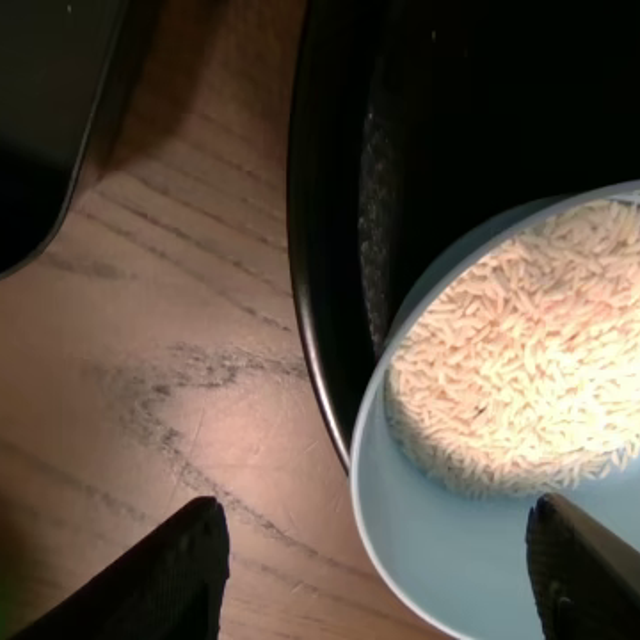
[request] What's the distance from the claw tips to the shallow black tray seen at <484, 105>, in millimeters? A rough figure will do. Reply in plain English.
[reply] About 99 mm from the shallow black tray seen at <484, 105>.
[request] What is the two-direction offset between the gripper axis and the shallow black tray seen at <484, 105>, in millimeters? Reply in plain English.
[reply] To line the gripper up with the shallow black tray seen at <484, 105> in its own frame, it should move 26 mm right and 58 mm up.
